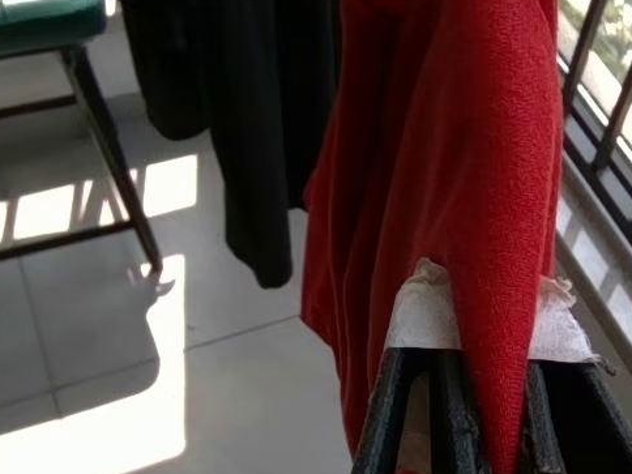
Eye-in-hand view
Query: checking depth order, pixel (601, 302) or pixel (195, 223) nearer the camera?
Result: pixel (601, 302)
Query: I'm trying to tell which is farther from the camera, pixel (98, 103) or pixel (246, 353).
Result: pixel (246, 353)
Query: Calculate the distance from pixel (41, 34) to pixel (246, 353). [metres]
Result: 0.67
